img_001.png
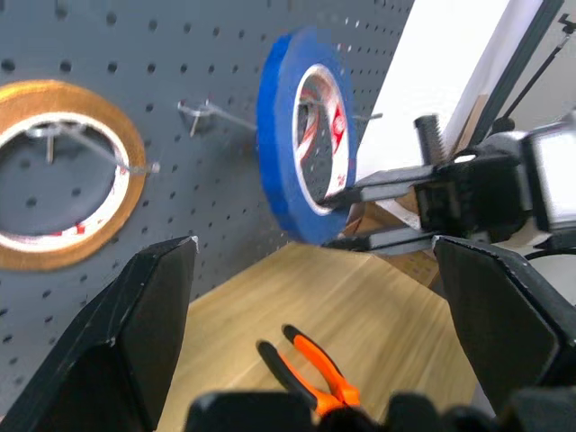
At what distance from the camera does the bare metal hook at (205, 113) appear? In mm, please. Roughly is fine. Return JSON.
{"result_mm": 258}
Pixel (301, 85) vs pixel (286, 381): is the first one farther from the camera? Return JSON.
{"result": false}
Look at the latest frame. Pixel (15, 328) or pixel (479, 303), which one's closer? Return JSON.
{"result": "pixel (479, 303)"}
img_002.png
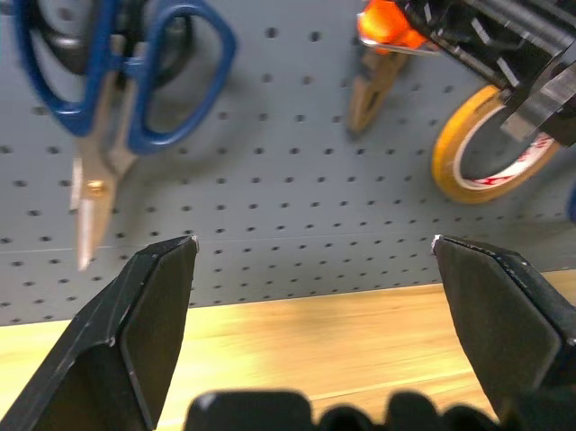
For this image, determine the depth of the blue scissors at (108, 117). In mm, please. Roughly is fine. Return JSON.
{"result_mm": 166}
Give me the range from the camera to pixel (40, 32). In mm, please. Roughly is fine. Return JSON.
{"result_mm": 148}
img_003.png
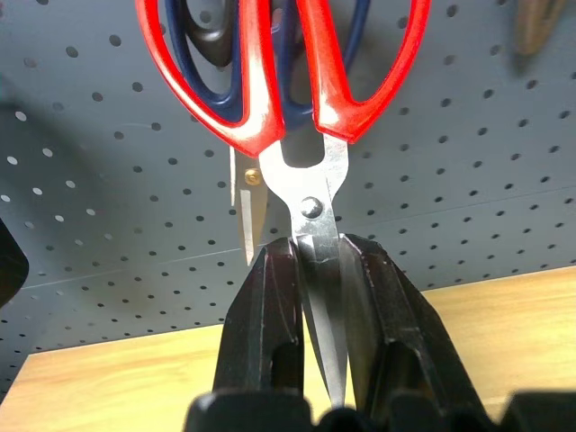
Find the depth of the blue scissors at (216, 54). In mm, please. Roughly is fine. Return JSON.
{"result_mm": 158}
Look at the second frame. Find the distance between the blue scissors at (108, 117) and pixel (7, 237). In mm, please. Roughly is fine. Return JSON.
{"result_mm": 145}
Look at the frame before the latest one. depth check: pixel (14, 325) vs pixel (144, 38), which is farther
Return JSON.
{"result": "pixel (14, 325)"}
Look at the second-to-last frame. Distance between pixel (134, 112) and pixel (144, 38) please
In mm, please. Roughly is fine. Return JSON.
{"result_mm": 33}
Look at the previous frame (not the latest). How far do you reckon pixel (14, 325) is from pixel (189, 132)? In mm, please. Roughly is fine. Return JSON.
{"result_mm": 268}
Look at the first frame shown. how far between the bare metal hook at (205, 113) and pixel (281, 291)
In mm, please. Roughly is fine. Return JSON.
{"result_mm": 253}
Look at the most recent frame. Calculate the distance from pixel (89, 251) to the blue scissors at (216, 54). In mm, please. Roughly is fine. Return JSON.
{"result_mm": 193}
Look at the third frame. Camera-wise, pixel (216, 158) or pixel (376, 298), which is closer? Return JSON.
{"result": "pixel (376, 298)"}
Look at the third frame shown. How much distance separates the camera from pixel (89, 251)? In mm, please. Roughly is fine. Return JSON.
{"result_mm": 271}
